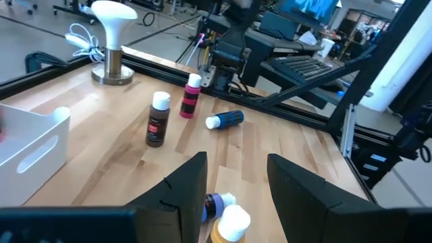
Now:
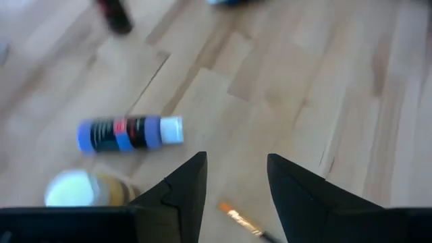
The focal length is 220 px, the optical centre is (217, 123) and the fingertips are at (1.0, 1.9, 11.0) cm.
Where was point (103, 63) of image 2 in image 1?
[150, 164]
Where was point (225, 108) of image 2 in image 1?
[245, 189]
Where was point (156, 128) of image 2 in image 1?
[221, 201]
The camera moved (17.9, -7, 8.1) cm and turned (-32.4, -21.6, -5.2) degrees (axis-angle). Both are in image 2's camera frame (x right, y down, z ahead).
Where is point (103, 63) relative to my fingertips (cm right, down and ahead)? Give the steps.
In image 1: (150, 164)
Lens distortion: small
With the camera's turn undone = (150, 164) rotated by (32.4, 21.6, 5.2) degrees = (238, 32)
Parallax in x = 238 - 103 = 135 px
Pixels from centre = 238 - 217 = 21 px
Depth = (focal length * move right - pixels from centre * move ahead) / parallax = (220 * 17.9 - 21 * 8.1) / 135 = (3938 - 170.1) / 135 = 3767.9 / 135 = 27.9 cm
Right of the camera ~ -14.7 cm
Down from the camera ~ -7.8 cm
From the fingertips = (right, down, depth) - fingertips = (-14.7, -7.8, 27.9) - (1.0, 1.9, 11.0) = (-15.7, -9.7, 16.9) cm
Is that point where the fingertips would close? no
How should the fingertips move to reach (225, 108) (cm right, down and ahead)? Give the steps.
In image 1: (245, 189)
Lens distortion: small
With the camera's turn undone = (245, 189) rotated by (32.4, 21.6, 5.2) degrees = (339, 67)
Parallax in x = 339 - 225 = 114 px
Pixels from centre = 339 - 217 = 122 px
Depth = (focal length * move right - pixels from centre * move ahead) / parallax = (220 * 17.9 - 122 * 8.1) / 114 = (3938 - 988.2) / 114 = 2949.8 / 114 = 25.9 cm
Right of the camera = (x - centre x) * depth / focal length = (225 - 217) * 25.9 / 220 = 0.9 cm
Down from the camera = (y - centre y) * depth / focal length = (108 - 123) * 25.9 / 220 = -1.8 cm
From the fingertips = (right, down, depth) - fingertips = (0.9, -1.8, 25.9) - (1.0, 1.9, 11.0) = (-0.1, -3.7, 14.9) cm
Is that point where the fingertips would close? no
